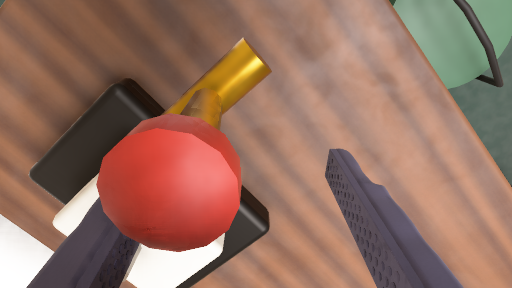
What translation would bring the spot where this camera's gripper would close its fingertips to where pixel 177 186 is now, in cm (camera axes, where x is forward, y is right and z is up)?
(-10.9, -1.2, 0.0)

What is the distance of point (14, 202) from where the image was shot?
308 millimetres

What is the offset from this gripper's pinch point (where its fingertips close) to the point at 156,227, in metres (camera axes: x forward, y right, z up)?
(-0.110, -0.016, -0.008)

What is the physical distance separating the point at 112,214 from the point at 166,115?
24 mm

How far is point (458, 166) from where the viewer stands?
0.292 metres

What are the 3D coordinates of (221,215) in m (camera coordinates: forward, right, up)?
(0.065, -0.007, -0.015)

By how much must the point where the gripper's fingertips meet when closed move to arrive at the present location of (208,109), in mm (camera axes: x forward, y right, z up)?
(-57, -14, 20)

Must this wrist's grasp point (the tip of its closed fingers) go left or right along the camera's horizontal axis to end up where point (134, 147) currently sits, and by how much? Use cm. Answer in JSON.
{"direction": "left", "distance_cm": 2.1}

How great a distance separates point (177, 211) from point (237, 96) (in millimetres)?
105

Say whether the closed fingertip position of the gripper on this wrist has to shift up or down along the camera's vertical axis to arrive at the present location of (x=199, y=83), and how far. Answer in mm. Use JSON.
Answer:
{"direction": "up", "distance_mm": 38}

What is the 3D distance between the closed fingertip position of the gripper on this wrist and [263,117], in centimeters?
11.1

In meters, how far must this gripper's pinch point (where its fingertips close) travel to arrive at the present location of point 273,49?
0.119

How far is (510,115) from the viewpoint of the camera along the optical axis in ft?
3.804

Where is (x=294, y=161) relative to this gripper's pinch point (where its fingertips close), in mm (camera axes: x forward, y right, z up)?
(122, 38, -9)

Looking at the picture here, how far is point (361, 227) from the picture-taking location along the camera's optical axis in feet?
0.388

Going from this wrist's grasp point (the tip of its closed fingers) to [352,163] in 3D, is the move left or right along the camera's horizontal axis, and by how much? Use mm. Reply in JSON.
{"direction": "right", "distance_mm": 48}

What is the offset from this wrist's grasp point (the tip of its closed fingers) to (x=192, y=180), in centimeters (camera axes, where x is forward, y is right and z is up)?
(-10.8, -1.0, 0.1)

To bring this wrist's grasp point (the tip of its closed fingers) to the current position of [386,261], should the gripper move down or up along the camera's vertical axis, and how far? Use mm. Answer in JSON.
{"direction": "down", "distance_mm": 29}

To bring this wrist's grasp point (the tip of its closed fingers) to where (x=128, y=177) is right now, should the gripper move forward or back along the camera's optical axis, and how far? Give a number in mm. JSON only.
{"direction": "back", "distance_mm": 108}
